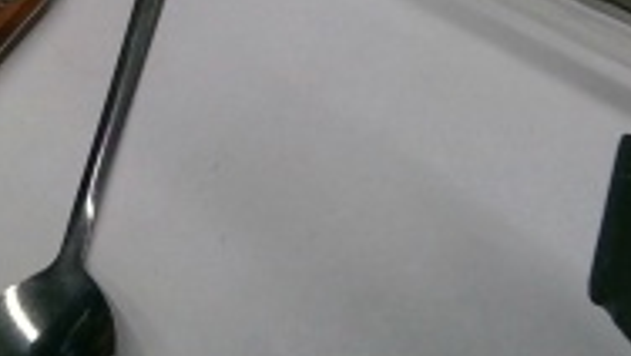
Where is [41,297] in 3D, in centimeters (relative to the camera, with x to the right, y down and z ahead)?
(-5.5, 2.4, 14.2)

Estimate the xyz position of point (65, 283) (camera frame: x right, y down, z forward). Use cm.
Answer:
(-5.2, 2.2, 14.7)

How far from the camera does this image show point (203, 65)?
192mm

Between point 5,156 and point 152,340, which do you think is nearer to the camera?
point 152,340

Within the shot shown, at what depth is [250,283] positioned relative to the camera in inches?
6.17

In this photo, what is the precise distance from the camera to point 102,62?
190 millimetres

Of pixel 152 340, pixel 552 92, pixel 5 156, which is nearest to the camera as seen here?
pixel 152 340

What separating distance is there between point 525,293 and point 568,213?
0.023m

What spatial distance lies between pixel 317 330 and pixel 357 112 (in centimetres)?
5.8

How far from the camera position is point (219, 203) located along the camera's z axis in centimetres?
16.8

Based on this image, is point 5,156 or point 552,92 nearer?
point 5,156

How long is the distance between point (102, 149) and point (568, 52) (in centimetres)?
12.2

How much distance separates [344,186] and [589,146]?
0.058 metres

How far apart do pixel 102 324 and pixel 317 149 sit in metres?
0.066

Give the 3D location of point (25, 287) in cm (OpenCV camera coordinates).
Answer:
(-5.9, 2.3, 14.4)

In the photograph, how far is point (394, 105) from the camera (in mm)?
188

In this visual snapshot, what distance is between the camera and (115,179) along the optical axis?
0.554ft

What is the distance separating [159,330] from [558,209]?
0.296 feet

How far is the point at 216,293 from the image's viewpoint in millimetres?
155

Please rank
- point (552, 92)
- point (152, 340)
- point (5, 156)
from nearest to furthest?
1. point (152, 340)
2. point (5, 156)
3. point (552, 92)

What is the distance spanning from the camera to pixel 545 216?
0.172 meters

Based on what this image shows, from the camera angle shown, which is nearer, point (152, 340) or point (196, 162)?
point (152, 340)

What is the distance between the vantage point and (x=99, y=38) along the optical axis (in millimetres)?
195
